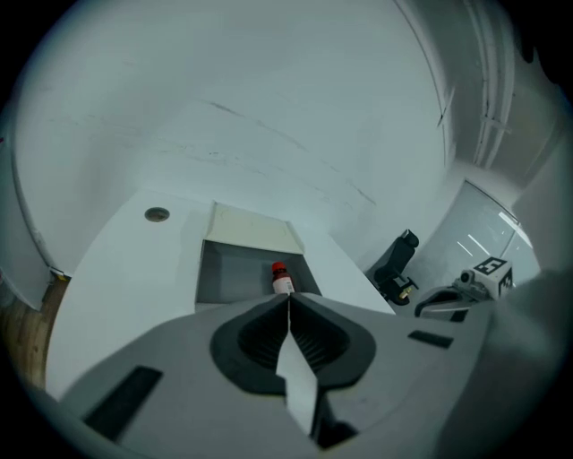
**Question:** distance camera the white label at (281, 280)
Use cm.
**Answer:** The depth is 26.2 centimetres.

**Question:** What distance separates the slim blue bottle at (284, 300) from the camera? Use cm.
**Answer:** I can't see the slim blue bottle here.

